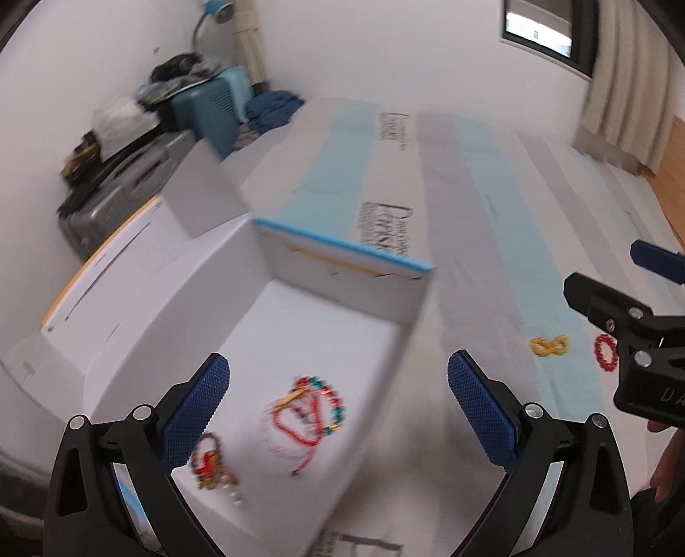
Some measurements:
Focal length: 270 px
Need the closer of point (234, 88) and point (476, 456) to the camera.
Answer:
Point (476, 456).
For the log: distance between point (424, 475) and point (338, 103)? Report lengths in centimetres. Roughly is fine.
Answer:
About 115 centimetres.
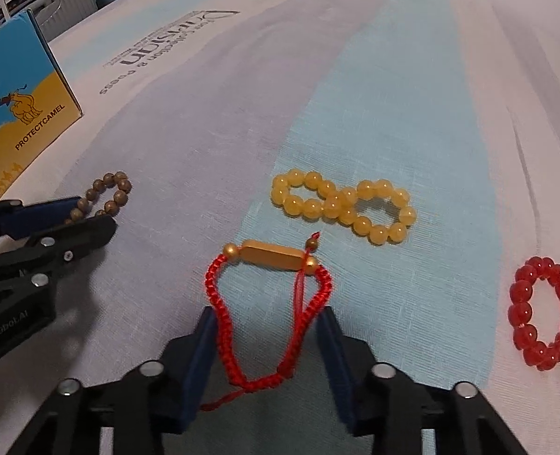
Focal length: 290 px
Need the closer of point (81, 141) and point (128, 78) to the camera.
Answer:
Point (81, 141).
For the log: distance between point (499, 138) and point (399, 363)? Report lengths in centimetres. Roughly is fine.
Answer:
About 22 centimetres.
